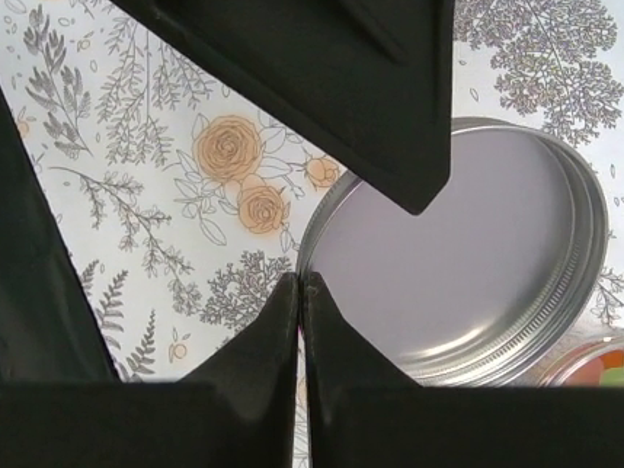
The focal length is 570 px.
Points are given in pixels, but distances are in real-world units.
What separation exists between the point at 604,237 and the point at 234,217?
20.7cm

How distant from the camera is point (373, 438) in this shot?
0.033 m

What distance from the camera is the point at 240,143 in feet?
1.068

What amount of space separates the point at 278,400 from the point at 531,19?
11.62 inches

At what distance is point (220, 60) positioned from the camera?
0.294 feet

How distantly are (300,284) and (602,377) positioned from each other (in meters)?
0.165

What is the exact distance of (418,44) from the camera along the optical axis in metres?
0.110

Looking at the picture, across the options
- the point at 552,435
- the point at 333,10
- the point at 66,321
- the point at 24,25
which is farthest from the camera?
the point at 24,25

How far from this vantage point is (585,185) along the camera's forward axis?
15.0 cm

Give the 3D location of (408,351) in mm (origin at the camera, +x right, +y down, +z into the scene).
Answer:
(28, 34, 166)

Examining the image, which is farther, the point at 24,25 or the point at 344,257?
the point at 24,25

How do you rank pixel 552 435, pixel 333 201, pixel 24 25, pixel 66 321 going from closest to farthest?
1. pixel 552 435
2. pixel 333 201
3. pixel 66 321
4. pixel 24 25

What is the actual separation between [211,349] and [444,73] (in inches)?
9.26

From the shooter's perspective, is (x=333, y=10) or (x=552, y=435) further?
(x=333, y=10)

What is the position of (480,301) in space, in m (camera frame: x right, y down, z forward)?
(0.048, 0.019, 0.164)

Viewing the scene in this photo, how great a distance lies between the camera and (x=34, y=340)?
334 millimetres

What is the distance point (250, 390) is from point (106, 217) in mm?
284

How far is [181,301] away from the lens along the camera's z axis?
0.320 meters

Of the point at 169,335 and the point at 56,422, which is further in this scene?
the point at 169,335

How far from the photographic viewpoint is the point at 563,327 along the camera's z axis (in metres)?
0.168

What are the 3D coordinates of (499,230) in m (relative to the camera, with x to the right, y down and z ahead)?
(0.051, -0.001, 0.156)

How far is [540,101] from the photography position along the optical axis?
29.8 cm

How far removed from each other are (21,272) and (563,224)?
306 millimetres
